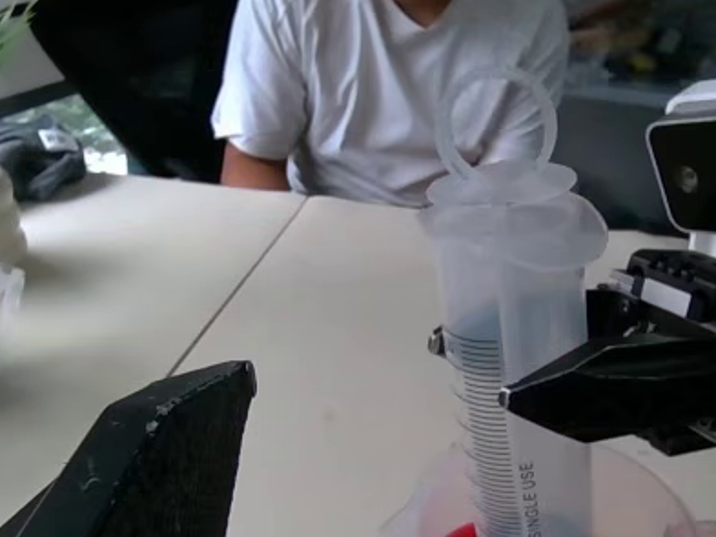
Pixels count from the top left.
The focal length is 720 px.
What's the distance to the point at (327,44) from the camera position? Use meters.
Roughly 0.925 meters from the viewpoint.
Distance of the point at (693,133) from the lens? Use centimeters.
That's 20.9 centimeters.
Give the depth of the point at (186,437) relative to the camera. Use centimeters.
The depth is 7.9 centimeters.
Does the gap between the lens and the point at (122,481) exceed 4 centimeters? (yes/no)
yes
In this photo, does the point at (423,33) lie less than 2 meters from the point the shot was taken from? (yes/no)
yes
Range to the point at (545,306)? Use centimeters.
That's 18.0 centimeters.
